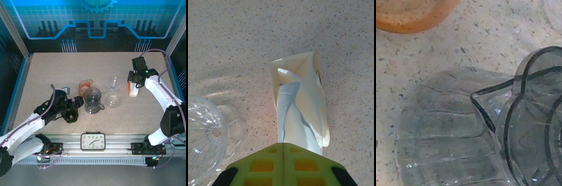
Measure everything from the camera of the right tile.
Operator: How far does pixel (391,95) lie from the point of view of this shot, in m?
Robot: 0.231 metres.
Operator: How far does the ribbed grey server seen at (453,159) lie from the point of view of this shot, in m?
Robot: 0.184 metres.
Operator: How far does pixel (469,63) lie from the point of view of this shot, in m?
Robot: 0.273 metres.
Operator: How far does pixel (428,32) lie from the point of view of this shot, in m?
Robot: 0.256 metres.
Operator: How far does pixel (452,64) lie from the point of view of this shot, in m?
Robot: 0.264 metres.
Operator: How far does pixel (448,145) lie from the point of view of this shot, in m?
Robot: 0.189 metres.
